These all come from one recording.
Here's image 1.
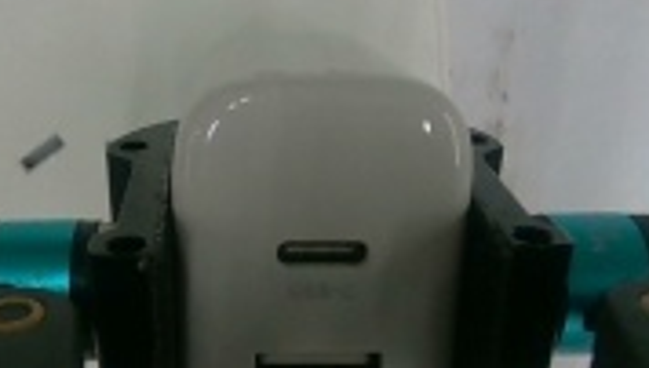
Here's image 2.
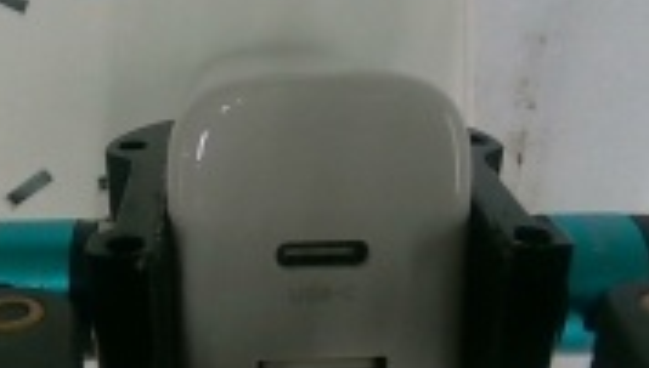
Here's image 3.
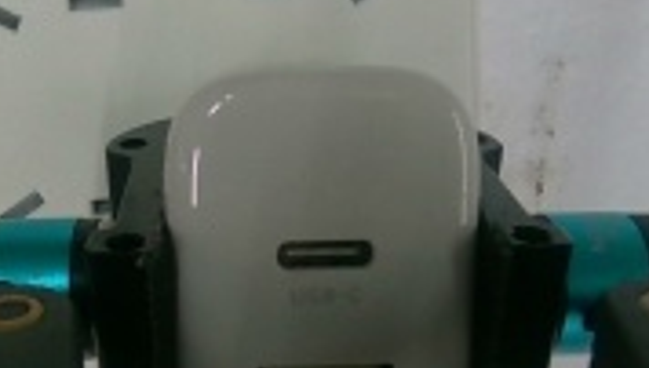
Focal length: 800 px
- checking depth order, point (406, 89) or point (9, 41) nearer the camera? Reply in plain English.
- Point (406, 89).
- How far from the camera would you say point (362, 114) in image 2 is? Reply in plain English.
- 87 mm, roughly.
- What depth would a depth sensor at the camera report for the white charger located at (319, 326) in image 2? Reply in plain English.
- Somewhere near 86 mm.
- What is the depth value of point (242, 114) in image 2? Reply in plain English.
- It's 85 mm away.
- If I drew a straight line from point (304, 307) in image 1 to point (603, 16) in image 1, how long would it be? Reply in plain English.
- Approximately 120 mm.
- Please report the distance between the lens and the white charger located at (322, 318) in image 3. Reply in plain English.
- It's 85 mm away.
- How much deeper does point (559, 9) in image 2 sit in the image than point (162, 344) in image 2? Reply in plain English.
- Close to 80 mm.
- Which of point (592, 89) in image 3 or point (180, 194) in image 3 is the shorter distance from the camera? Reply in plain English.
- Point (180, 194) in image 3 is closer.
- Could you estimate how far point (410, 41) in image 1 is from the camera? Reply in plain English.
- 139 mm, roughly.
